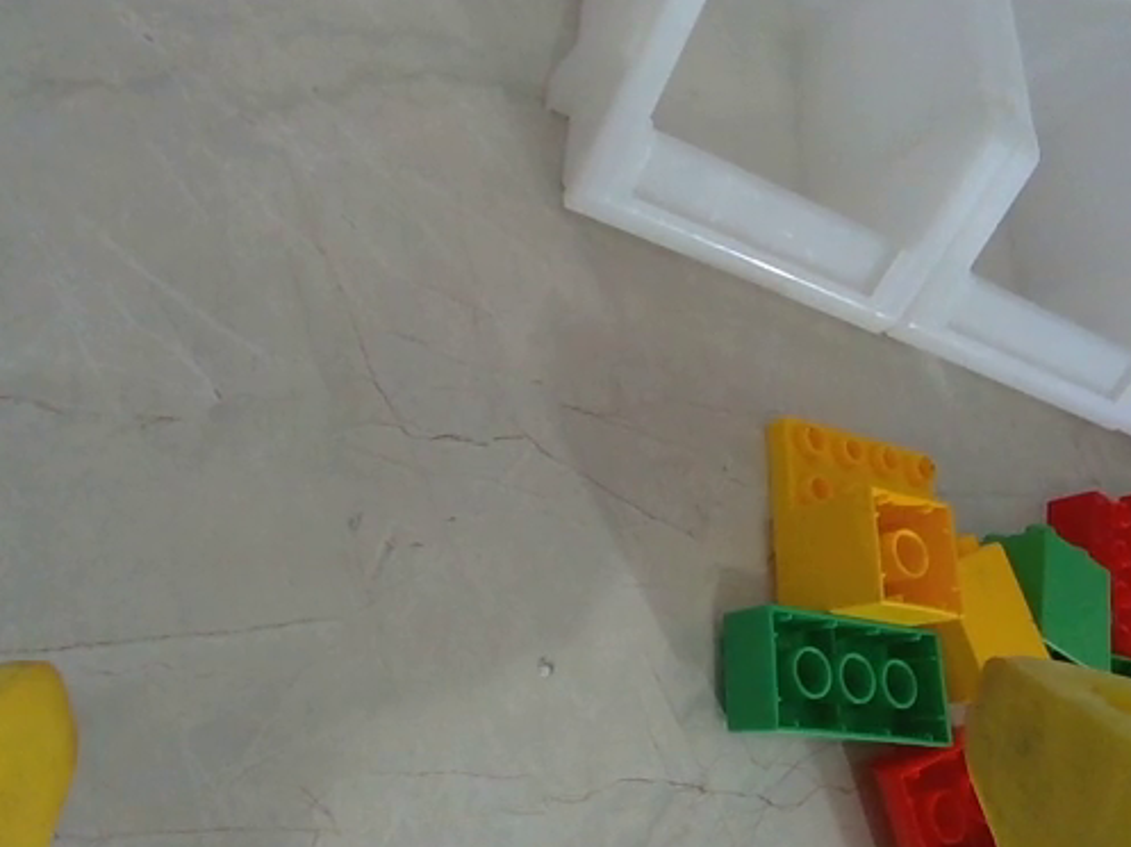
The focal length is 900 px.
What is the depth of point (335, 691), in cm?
20.0
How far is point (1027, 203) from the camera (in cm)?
38.6
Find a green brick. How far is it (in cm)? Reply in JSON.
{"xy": [808, 675], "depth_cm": 24.0}
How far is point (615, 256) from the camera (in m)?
0.286
